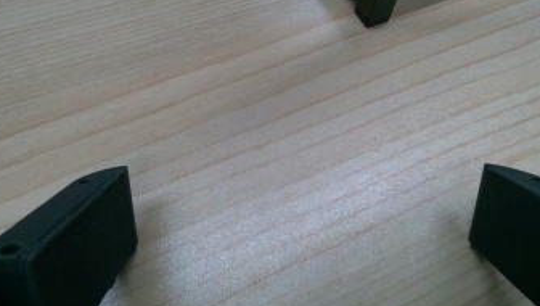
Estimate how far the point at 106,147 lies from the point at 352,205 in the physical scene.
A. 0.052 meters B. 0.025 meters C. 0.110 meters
C. 0.110 meters
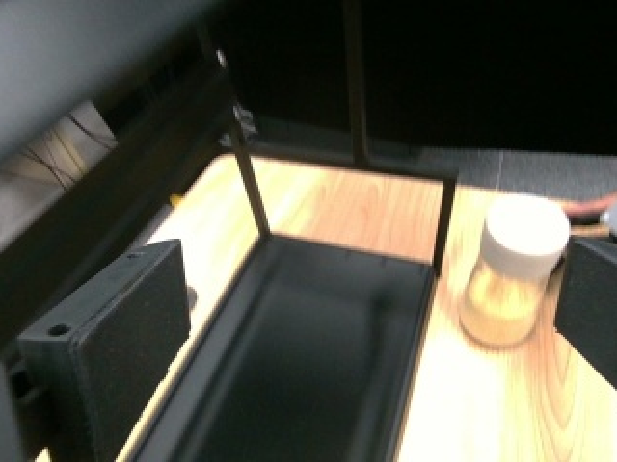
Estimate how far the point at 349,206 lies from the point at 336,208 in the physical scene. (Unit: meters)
0.017 meters
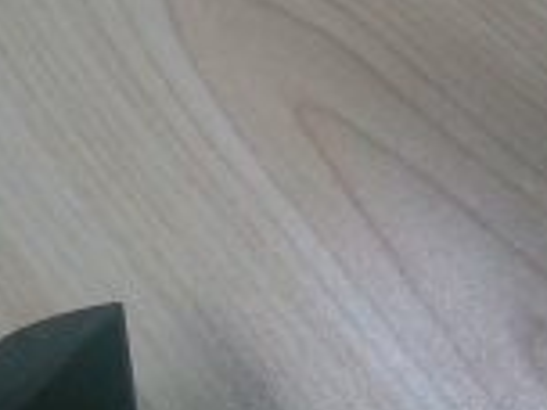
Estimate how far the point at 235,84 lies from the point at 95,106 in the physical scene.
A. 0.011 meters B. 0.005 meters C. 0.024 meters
C. 0.024 meters
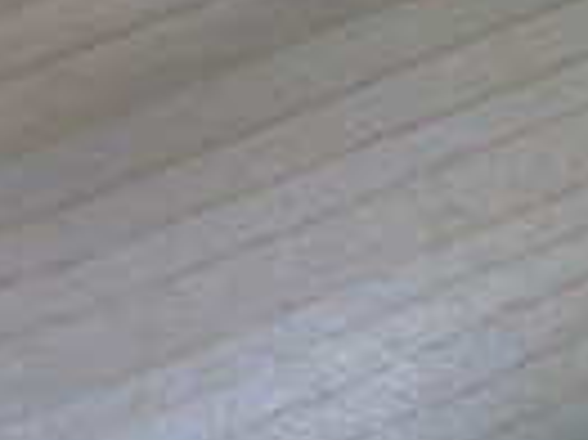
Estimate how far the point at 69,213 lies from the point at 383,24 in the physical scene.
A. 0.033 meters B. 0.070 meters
B. 0.070 meters
